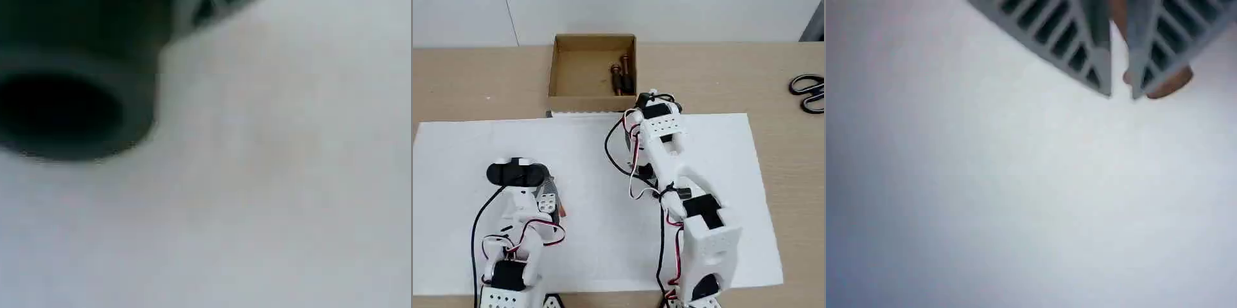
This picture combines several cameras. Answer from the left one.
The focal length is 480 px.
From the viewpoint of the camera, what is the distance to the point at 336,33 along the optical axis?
0.421 feet

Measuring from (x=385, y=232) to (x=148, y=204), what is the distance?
8.0 cm

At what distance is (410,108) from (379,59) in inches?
0.71

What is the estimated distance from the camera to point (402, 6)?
123mm

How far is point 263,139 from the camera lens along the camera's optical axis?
0.478 feet

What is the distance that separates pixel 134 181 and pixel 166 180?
0.011 m

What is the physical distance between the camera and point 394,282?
0.166m

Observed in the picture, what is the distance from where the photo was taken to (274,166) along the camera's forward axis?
0.491ft

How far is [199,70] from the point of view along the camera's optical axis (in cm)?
13.9

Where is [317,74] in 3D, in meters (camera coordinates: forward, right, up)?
(0.134, 0.032, 0.023)

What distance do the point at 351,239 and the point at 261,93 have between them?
6.2cm

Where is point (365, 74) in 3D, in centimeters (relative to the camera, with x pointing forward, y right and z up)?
(13.2, 4.5, 2.3)

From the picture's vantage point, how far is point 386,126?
0.139 metres

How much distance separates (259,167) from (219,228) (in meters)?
0.028

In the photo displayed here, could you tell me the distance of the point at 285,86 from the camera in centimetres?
13.7

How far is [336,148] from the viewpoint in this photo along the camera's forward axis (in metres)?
0.144

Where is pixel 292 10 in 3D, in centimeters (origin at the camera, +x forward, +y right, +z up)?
(12.7, 2.3, 3.8)
